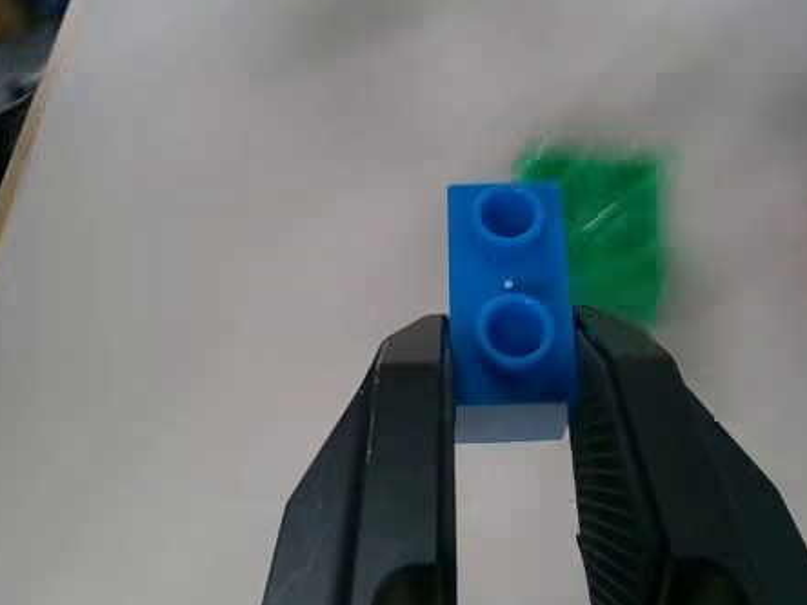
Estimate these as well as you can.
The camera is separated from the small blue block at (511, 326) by 4 inches.
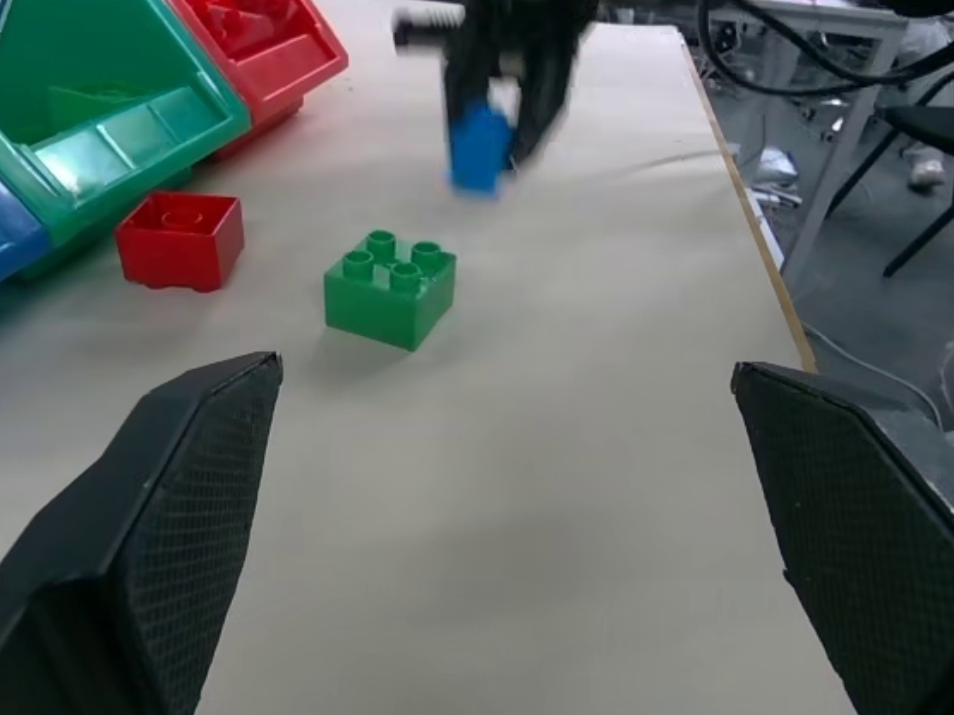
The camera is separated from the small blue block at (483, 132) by 10 inches.
